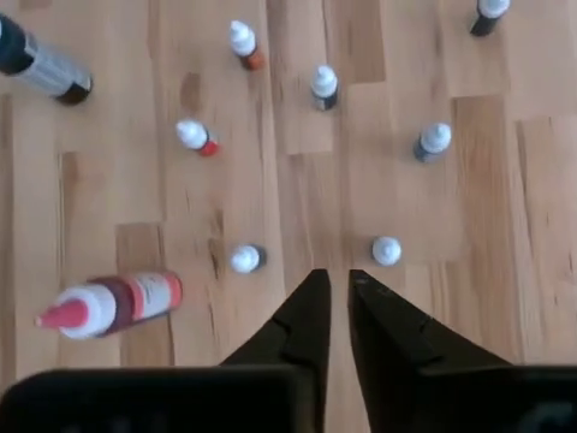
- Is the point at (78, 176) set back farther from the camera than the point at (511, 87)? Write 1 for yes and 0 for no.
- 1
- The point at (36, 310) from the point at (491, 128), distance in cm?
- ~37.4 cm
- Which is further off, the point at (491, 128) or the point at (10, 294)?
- the point at (10, 294)
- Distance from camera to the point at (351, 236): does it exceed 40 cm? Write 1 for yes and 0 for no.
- 0
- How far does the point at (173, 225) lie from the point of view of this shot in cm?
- ~30.3 cm
